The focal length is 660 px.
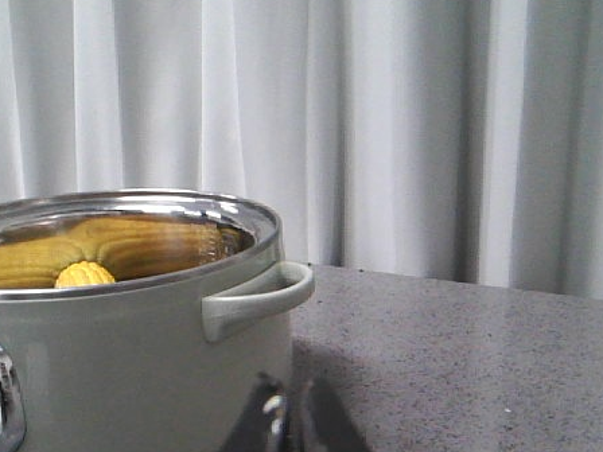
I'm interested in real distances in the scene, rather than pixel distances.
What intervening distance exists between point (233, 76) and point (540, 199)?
377 millimetres

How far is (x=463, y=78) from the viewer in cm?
72.0

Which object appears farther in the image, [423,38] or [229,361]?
[423,38]

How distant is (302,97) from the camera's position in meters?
0.76

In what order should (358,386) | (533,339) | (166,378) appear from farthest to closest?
(533,339)
(358,386)
(166,378)

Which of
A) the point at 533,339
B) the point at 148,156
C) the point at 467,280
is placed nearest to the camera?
the point at 533,339

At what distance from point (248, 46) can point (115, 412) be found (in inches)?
20.72

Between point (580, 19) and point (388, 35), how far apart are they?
0.19m

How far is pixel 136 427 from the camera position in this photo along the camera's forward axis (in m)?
0.34

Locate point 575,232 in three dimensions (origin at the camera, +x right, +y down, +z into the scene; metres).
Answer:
(0.288, 0.007, 0.702)

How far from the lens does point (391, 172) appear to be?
2.428ft

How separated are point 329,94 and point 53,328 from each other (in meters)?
0.51

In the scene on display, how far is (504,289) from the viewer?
0.70m

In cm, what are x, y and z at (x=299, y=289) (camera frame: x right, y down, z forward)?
(-0.1, 3.4, 34.6)

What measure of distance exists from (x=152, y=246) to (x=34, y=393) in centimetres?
21.9

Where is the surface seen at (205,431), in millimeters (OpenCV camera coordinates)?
(-52, 111, 354)

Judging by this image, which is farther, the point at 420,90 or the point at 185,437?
the point at 420,90

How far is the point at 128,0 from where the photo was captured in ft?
2.73

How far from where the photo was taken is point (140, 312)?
326 mm

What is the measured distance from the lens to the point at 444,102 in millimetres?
716

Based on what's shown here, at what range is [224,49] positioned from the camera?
2.605ft

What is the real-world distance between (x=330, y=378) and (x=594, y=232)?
0.35 metres

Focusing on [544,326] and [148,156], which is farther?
[148,156]
